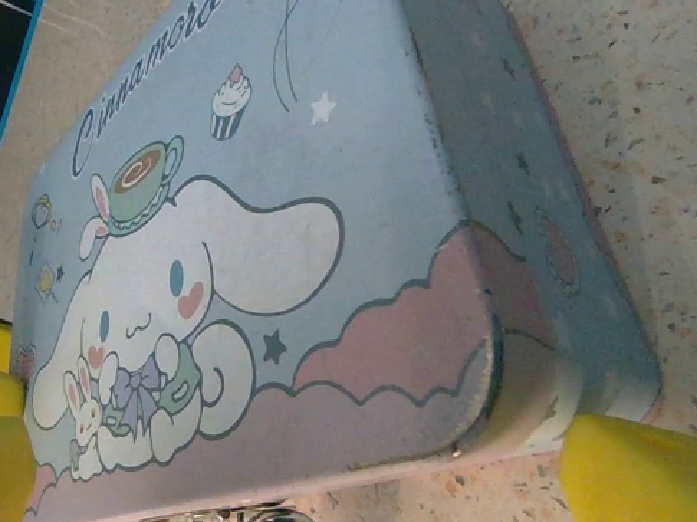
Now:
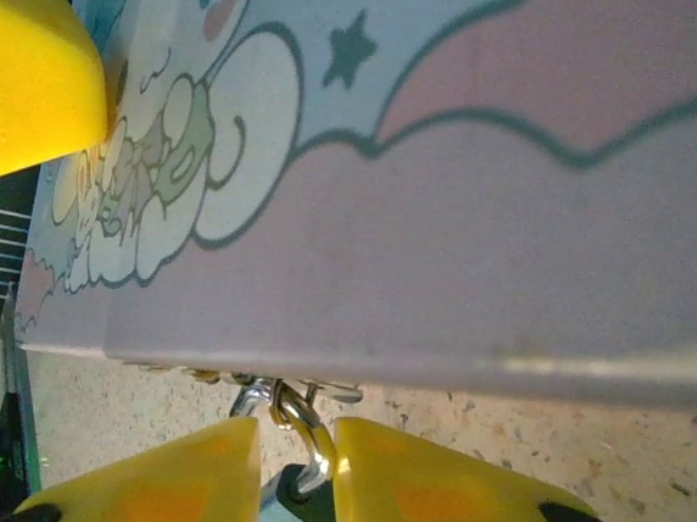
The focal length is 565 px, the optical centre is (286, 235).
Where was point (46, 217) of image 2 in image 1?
[30, 424]
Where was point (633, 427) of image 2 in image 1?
out of view
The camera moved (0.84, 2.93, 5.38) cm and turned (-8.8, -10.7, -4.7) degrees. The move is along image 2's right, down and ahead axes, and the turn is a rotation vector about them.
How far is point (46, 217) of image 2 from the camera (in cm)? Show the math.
In image 1: (30, 424)
Lens distortion: small
Corrected for the turn = (30, 424) rotated by (8.8, 10.7, 4.7) degrees = (145, 308)
Parallax in x = 145 - 46 = 99 px
Pixels from centre = 145 - 286 = -141 px
Depth = (focal length · move right - pixels from centre · move ahead) / parallax = (565 · 0.84 - (-141) · 5.38) / 99 = (474.6 - (-758.58)) / 99 = 1233.18 / 99 = 12.5 cm
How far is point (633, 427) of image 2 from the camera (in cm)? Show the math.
In image 1: out of view, so can't triangulate
Depth ≈ 8.7 cm
